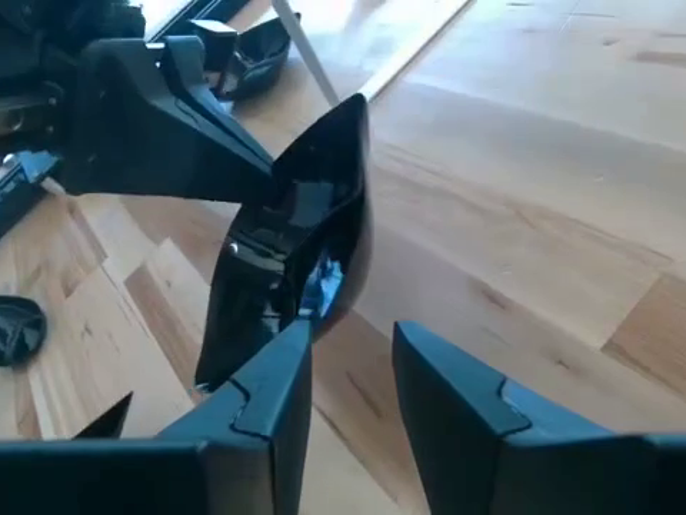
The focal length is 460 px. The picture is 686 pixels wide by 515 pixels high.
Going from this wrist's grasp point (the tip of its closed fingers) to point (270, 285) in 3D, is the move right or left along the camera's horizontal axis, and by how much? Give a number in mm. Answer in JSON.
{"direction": "left", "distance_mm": 29}

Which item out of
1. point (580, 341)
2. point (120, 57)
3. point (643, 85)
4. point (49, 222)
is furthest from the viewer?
point (49, 222)

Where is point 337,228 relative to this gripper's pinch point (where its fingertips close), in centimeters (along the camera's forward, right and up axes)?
(4.7, -0.6, 2.8)

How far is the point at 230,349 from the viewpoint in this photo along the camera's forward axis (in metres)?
0.164

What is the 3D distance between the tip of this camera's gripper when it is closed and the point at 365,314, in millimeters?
106

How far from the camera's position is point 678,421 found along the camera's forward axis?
14.8 centimetres

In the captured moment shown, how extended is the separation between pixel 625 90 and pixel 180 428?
245 mm

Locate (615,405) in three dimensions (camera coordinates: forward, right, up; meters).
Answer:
(0.157, 0.089, -0.049)

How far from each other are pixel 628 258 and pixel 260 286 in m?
0.138

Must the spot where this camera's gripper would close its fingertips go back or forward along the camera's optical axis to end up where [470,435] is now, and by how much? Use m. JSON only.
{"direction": "back", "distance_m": 0.043}

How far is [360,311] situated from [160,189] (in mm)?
103

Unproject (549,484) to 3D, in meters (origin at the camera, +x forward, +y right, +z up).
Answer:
(0.050, 0.022, -0.024)

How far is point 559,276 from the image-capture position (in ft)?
0.616

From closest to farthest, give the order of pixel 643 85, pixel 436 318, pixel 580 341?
pixel 580 341 → pixel 436 318 → pixel 643 85

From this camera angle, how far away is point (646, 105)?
214mm

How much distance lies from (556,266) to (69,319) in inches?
12.07

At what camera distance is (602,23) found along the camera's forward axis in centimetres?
25.2

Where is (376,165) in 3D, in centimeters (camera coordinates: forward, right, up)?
(26.5, 1.9, 5.3)

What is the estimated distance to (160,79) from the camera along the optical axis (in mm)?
166

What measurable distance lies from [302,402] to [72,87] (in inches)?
5.47

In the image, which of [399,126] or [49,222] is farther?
[49,222]

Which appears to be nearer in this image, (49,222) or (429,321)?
(429,321)

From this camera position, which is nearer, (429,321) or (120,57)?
(120,57)

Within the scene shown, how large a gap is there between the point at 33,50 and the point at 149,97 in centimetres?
3.9

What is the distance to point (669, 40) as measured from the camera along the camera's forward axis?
8.97 inches

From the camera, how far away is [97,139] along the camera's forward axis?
0.162 metres

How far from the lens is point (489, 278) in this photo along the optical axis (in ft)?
0.655
